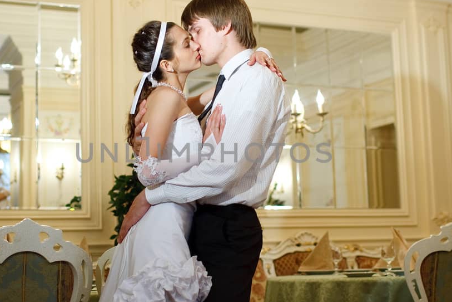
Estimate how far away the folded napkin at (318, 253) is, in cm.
441.8
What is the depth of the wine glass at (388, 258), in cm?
476.6
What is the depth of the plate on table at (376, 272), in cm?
404.7
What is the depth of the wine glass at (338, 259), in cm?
575.0
